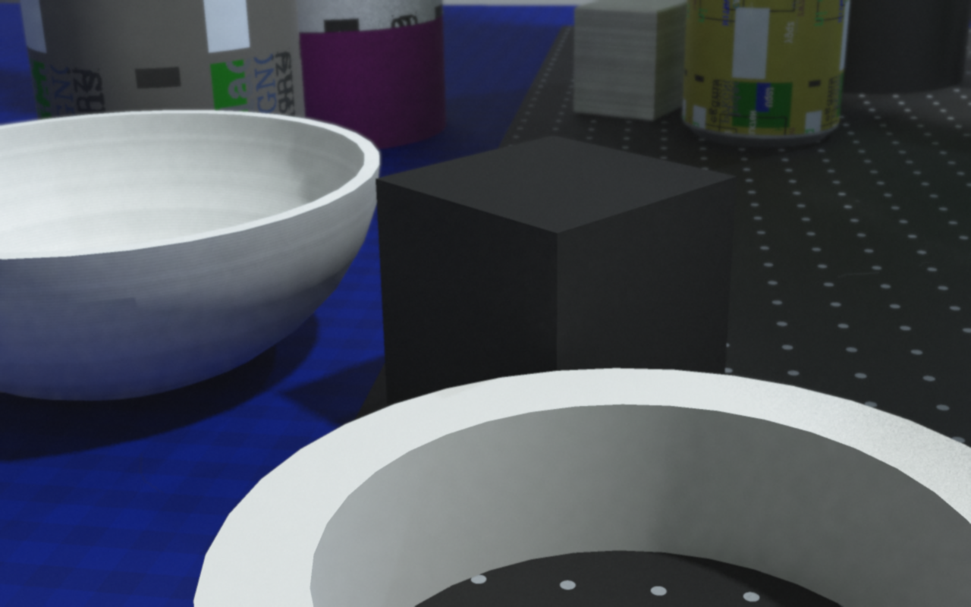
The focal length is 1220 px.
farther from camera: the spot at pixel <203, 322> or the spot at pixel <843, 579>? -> spot at pixel <203, 322>
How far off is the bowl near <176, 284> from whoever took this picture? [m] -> 0.200
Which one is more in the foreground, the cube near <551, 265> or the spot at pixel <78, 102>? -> cube near <551, 265>
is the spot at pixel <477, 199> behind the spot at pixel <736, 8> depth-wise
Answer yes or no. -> no
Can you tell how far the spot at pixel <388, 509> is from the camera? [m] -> 0.160
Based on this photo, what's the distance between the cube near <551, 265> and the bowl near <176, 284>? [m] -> 0.063
